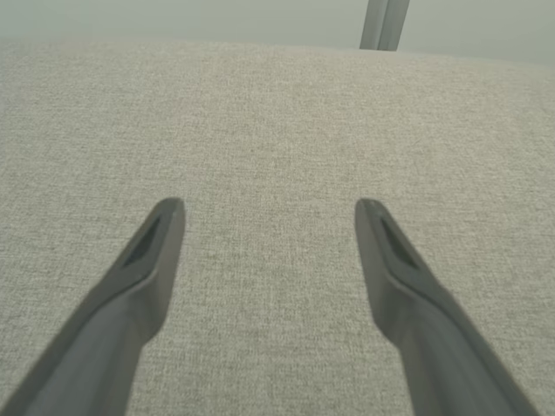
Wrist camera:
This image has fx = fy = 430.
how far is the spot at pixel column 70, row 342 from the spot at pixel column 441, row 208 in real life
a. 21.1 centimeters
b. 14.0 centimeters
a
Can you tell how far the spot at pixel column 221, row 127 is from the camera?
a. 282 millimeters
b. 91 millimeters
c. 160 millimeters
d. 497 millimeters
a
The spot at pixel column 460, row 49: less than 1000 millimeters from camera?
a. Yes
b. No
a
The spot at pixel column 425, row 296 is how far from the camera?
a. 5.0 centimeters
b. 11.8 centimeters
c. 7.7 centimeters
c
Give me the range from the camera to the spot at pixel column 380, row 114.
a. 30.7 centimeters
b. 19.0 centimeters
a
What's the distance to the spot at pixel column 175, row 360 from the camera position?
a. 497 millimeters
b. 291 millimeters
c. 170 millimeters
c
